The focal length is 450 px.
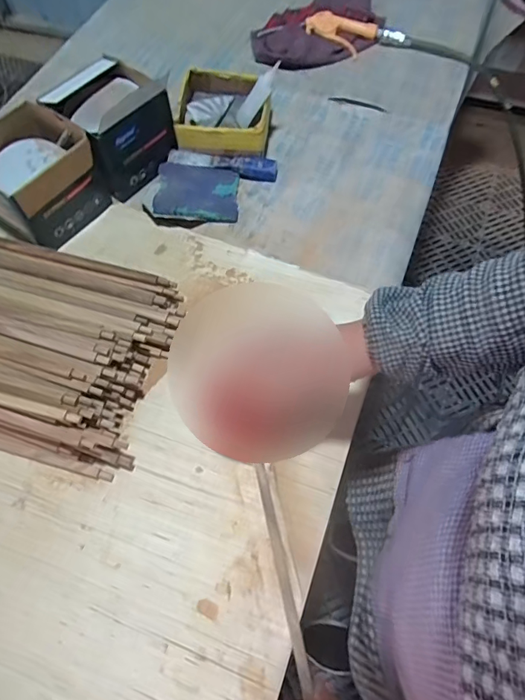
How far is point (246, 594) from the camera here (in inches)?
17.40

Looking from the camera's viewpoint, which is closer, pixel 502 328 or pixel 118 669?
pixel 502 328

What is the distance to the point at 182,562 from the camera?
45.8 cm

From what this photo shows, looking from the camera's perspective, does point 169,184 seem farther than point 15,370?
Yes

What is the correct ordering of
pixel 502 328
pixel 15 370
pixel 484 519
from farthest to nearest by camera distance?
pixel 15 370 > pixel 502 328 > pixel 484 519

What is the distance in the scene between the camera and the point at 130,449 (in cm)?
51.0

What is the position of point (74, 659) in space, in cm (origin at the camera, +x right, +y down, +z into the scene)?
(-17.6, 29.0, 42.2)

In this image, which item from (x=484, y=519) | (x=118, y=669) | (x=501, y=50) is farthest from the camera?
(x=501, y=50)

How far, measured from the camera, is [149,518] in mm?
477

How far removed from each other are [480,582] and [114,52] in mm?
1006

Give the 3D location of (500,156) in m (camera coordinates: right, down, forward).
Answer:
(0.844, -0.686, 1.601)

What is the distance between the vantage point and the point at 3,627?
432 millimetres

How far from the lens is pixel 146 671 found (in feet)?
1.37

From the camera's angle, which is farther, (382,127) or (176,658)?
(382,127)

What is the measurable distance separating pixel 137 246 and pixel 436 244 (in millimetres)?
1170

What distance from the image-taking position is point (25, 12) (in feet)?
6.51

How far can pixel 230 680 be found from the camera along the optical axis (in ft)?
1.35

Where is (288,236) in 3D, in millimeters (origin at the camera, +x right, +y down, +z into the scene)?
(37, -164, 650)

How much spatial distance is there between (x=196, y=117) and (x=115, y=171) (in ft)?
0.51

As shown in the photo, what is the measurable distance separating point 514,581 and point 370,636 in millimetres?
318

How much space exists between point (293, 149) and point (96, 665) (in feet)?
2.37

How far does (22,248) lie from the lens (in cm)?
59.4

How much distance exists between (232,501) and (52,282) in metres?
0.35
